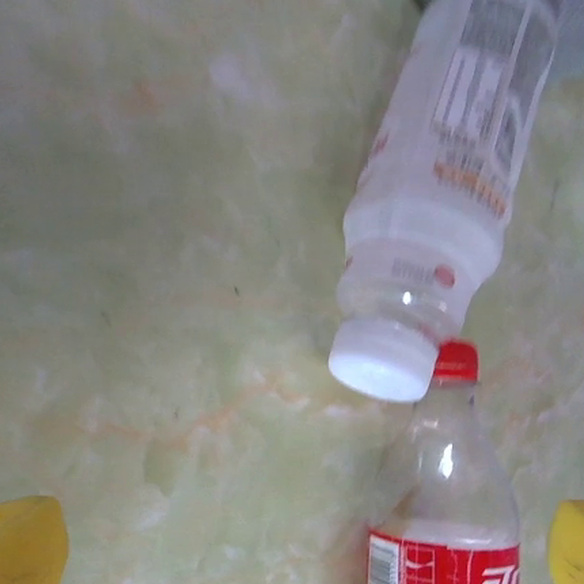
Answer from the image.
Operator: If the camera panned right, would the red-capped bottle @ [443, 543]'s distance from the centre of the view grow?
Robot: no
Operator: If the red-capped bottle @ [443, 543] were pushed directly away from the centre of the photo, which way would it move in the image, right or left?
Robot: right
